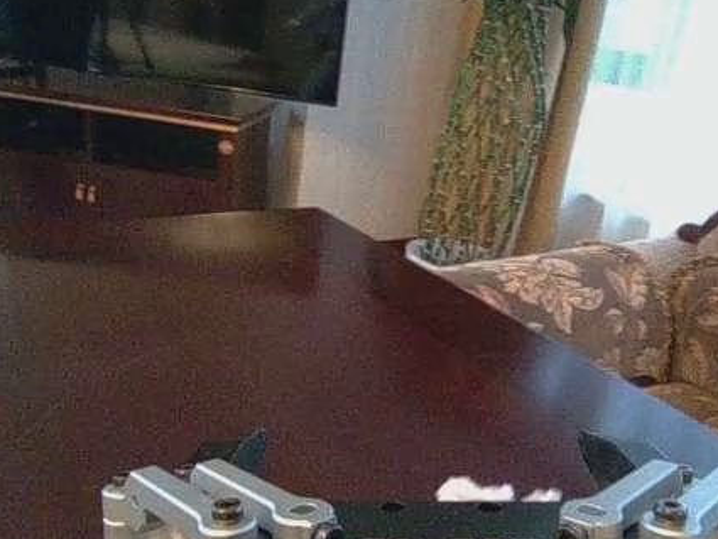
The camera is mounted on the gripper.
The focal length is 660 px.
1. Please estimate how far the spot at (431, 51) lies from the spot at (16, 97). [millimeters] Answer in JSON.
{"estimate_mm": 1535}
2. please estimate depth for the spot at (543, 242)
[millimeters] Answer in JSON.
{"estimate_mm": 2601}
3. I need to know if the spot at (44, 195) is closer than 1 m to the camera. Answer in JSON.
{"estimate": false}
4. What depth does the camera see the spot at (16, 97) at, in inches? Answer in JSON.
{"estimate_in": 87.6}
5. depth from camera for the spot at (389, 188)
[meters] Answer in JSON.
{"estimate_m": 2.863}
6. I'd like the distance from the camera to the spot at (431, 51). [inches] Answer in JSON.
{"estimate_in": 107.0}
